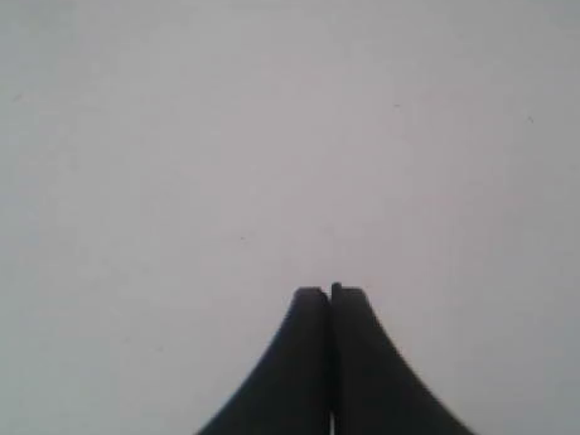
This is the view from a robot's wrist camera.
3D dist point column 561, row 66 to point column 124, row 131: 320 millimeters
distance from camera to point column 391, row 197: 359 millimeters
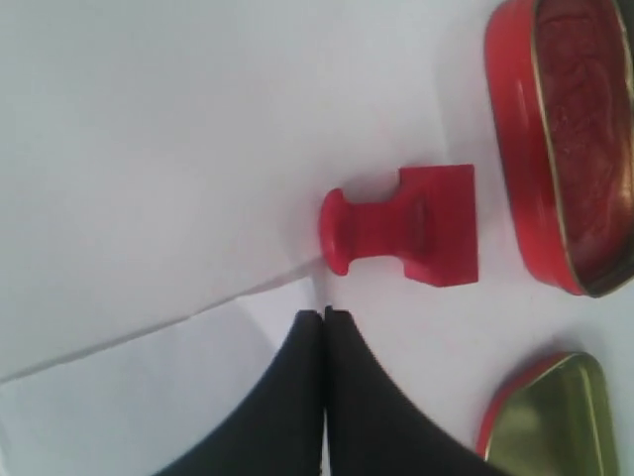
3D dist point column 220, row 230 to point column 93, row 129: 45 millimeters
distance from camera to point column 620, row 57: 224 millimeters
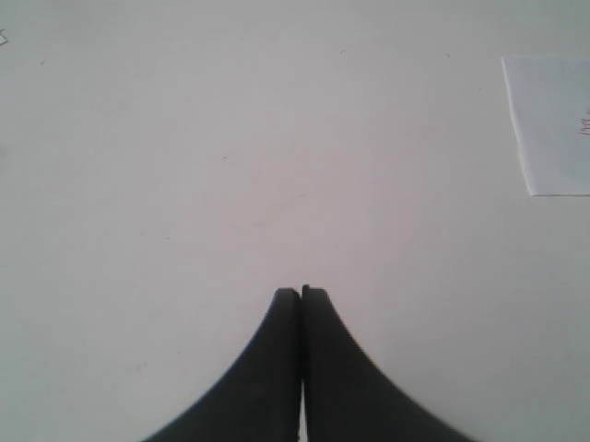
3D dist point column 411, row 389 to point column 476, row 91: 233 millimeters
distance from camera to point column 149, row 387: 223 millimeters
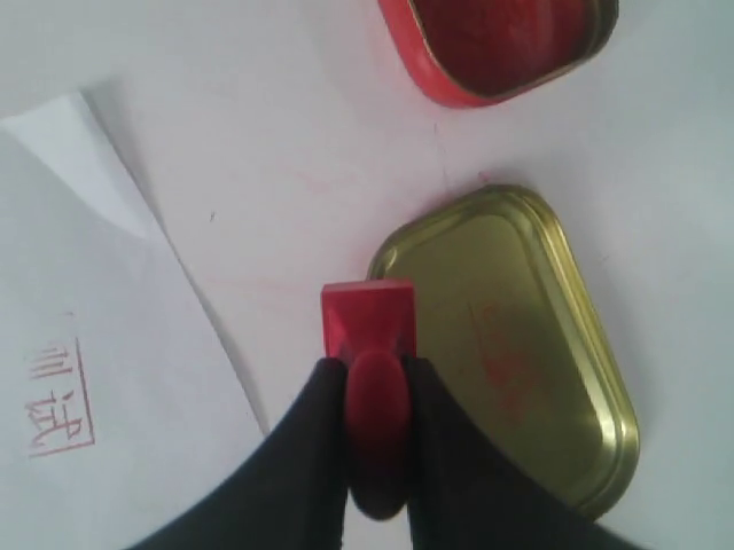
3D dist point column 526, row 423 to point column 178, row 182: 156 millimeters
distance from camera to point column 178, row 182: 184 millimeters
